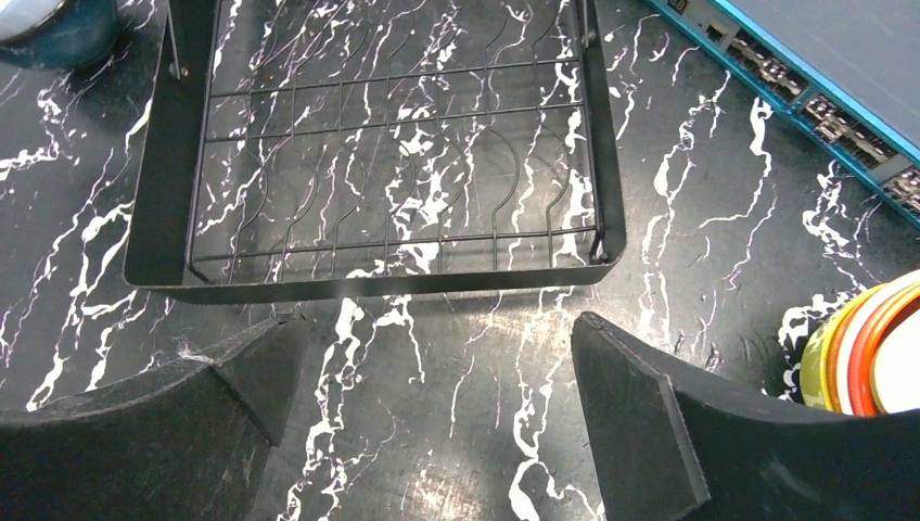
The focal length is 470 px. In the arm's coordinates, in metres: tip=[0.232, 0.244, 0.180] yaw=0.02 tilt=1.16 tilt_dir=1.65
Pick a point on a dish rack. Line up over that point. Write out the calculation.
Dish rack: pixel (381, 147)
Where the gripper would land: (479, 362)
Gap right in the picture ≈ -0.070 m
Gap up in the picture ≈ 0.160 m
Picture right, in the arm's axes = (cos(yaw), sin(yaw)) = (cos(0.02), sin(0.02)) = (1.000, 0.020)
Picture up, in the arm's axes = (-sin(yaw), cos(yaw)) = (-0.020, 1.000)
Move = gap right * picture right + gap up * picture up = -0.070 * (1.000, 0.020) + 0.160 * (-0.020, 1.000) = (-0.073, 0.159) m
New position = tip + move = (0.232, 0.244) + (-0.073, 0.159) = (0.159, 0.403) m
Distance to move = sqrt((-0.073)^2 + 0.159^2) = 0.175 m
Lined up before moving (within 0.02 m)? 0.175 >= 0.02, so no
